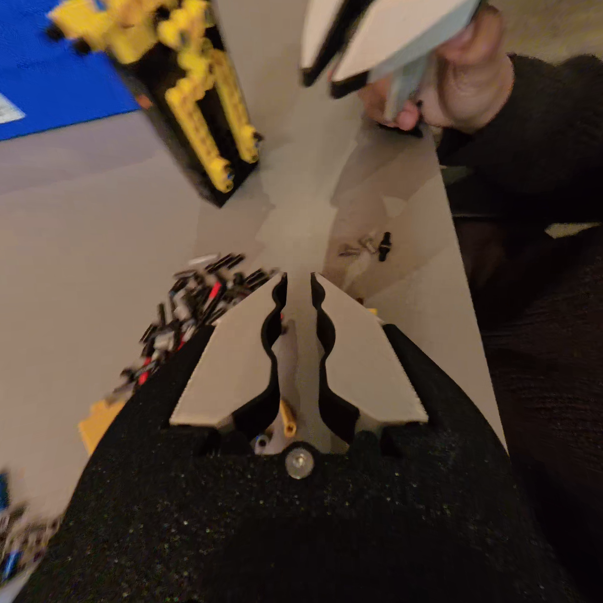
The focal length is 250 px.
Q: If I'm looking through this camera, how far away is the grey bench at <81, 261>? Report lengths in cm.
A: I'd estimate 20.7 cm.
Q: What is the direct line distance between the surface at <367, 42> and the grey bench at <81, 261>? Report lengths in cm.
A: Best guess: 24.2 cm.
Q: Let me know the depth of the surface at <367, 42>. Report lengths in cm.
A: 9.0 cm or so.
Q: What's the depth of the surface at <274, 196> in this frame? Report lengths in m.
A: Somewhere near 0.213 m.
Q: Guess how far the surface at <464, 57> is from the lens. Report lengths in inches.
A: Around 5.1 in.
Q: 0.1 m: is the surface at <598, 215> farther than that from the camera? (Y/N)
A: Y
